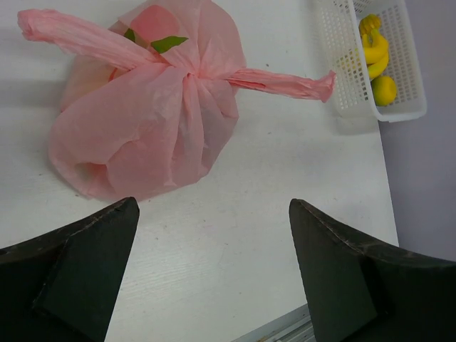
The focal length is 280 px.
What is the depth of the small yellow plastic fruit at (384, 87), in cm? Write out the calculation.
True span: about 7.2 cm
Edge pixels: (382, 76), (387, 104)
Apparent span = sqrt((387 - 382)^2 + (104 - 76)^2) = 28 px
Depth = focal length * true span / apparent span = 280 * 7.2 / 28 = 72.0 cm
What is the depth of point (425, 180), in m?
0.735
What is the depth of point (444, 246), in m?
0.716
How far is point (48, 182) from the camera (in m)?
0.332
